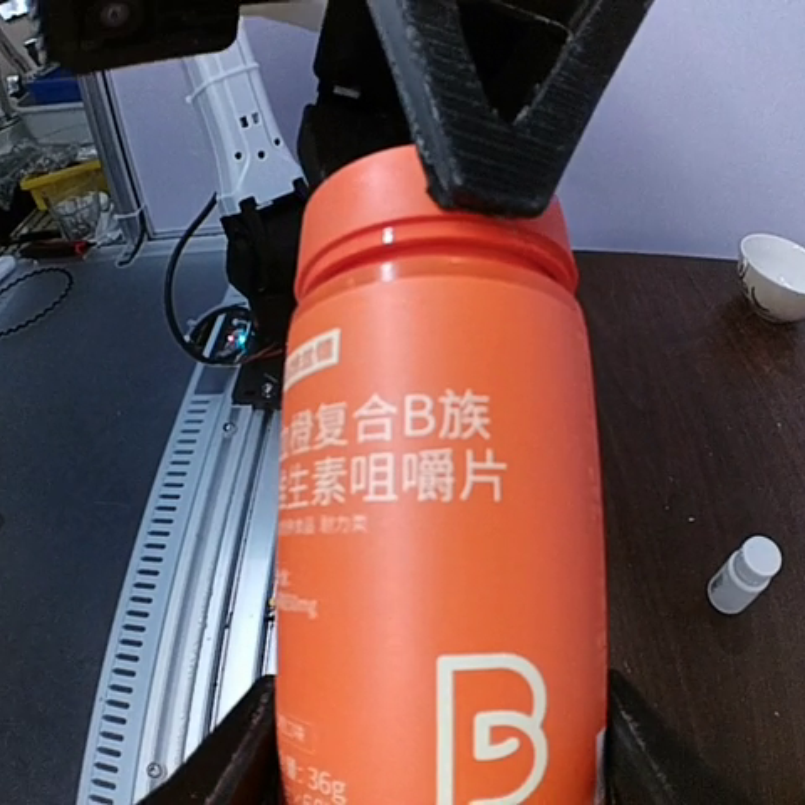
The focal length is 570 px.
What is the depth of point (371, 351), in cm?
7.2
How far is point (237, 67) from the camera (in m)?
0.365
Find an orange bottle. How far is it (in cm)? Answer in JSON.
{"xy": [443, 661], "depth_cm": 6.0}
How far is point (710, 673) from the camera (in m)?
0.311
